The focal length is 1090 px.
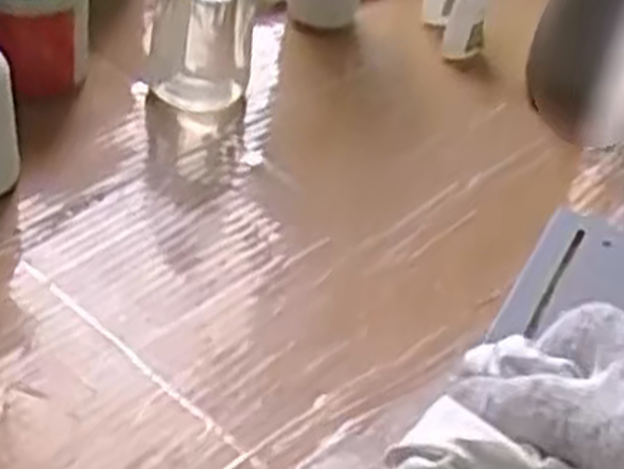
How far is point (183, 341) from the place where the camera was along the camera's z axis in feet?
2.030

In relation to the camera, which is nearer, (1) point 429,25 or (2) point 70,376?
(2) point 70,376

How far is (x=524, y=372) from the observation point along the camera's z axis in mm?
400

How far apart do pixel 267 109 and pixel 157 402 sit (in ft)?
1.129

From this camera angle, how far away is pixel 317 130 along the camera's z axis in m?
0.867

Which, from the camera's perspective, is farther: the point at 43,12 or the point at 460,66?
the point at 460,66

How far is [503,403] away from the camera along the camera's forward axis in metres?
0.392

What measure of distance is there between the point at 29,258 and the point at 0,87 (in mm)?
108

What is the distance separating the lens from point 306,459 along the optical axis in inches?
22.43

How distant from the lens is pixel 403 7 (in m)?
1.017

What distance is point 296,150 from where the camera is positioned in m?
0.852

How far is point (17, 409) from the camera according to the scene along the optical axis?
0.573 meters

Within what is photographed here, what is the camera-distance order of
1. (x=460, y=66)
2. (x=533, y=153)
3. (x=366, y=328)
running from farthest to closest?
(x=460, y=66) → (x=533, y=153) → (x=366, y=328)

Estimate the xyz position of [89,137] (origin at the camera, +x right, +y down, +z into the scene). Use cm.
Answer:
(-16.3, -7.1, 79.3)

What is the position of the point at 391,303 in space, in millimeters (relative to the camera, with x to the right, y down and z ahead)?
(49, 42, 671)

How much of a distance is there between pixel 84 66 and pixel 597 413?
56.9 centimetres

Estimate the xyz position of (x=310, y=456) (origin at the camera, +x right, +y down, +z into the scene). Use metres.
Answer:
(-0.001, 0.115, 0.572)

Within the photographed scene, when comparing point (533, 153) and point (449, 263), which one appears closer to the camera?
point (449, 263)

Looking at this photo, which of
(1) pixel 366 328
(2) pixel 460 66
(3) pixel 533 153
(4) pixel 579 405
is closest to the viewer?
(4) pixel 579 405

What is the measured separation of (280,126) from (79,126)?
16.1 cm

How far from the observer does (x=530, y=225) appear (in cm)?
77.0

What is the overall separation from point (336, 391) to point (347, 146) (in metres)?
0.295

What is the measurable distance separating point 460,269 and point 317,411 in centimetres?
16.4
